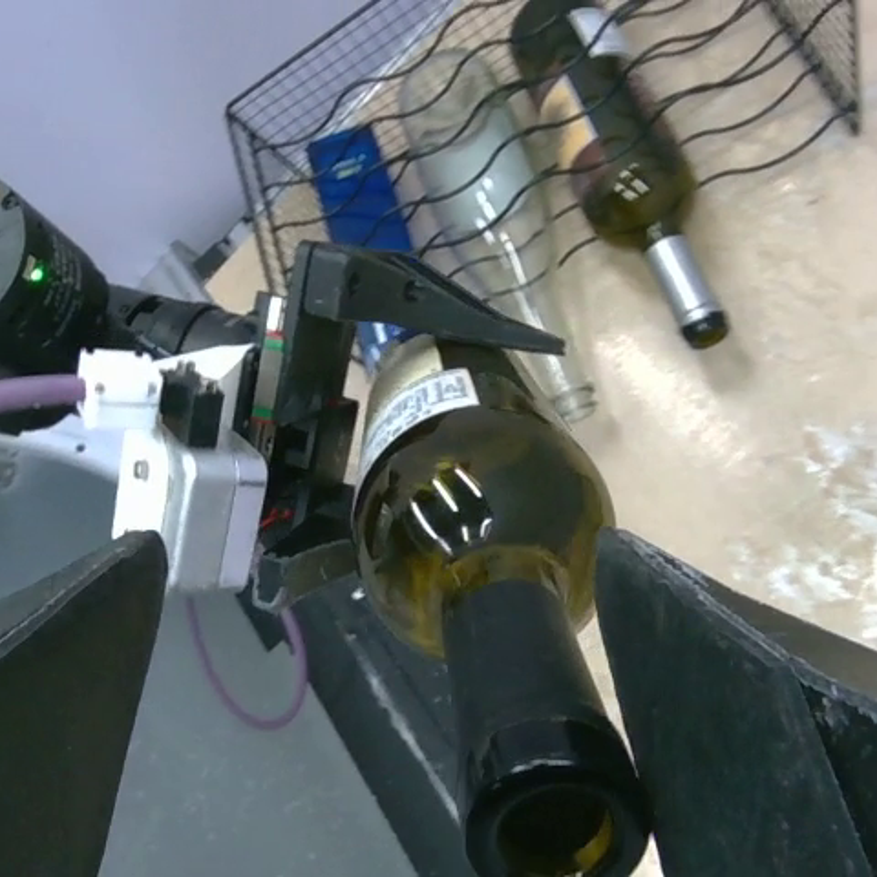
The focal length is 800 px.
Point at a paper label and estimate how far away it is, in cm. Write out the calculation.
Pixel: (437, 393)
Edges: (364, 443), (470, 377)
Apparent size = √((470 − 364)² + (443 − 377)²) = 125 px
Actual size ≈ 3.7 cm
Distance = focal length × actual size / apparent size = 800 × 3.7 / 125 = 23.7 cm
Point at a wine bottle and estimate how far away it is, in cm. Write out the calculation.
Pixel: (486, 196)
Edges: (454, 254), (550, 223)
Apparent size = √((550 − 454)² + (254 − 223)²) = 101 px
Actual size ≈ 7.2 cm
Distance = focal length × actual size / apparent size = 800 × 7.2 / 101 = 57.0 cm
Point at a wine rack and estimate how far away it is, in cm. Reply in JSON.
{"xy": [744, 63], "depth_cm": 56.5}
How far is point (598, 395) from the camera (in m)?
0.559
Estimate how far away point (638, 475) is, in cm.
53.2
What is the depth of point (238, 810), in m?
0.612
